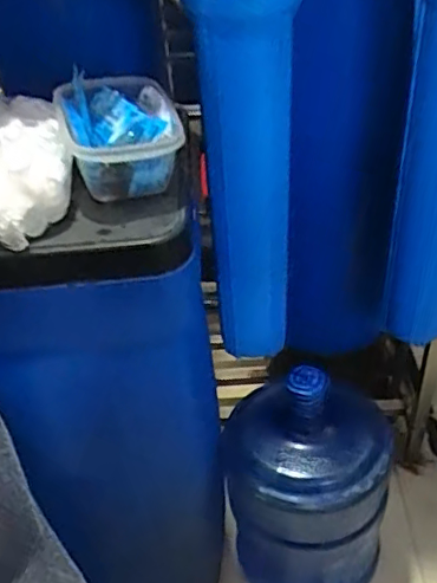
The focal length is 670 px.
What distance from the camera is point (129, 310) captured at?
696 millimetres

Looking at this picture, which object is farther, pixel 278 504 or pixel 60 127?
pixel 278 504

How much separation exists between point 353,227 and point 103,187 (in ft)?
3.023

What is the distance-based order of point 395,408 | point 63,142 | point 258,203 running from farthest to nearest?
1. point 395,408
2. point 258,203
3. point 63,142

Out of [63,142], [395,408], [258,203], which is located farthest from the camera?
[395,408]

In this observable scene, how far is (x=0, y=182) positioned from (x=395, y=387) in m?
1.014

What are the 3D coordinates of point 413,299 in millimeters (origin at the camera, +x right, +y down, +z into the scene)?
(401, 18, 1391)

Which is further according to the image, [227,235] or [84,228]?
[227,235]

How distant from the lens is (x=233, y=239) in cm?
93.4

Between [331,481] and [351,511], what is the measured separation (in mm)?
50

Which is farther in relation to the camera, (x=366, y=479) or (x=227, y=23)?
(x=366, y=479)

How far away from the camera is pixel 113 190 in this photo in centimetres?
70.2

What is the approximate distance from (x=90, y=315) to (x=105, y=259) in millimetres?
70

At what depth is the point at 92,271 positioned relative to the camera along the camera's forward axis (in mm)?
678

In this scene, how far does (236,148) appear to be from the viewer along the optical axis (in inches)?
33.53

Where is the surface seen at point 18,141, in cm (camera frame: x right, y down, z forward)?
(-20.0, -14.9, 68.5)

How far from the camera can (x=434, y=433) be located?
1.252 metres

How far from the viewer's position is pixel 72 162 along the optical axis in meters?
0.680

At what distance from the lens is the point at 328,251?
1629 mm

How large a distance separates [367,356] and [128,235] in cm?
95.3

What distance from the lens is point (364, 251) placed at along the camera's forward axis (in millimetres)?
1524

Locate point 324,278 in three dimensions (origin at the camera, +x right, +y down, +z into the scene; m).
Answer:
(0.256, -0.030, 1.642)

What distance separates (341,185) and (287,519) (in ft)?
2.737
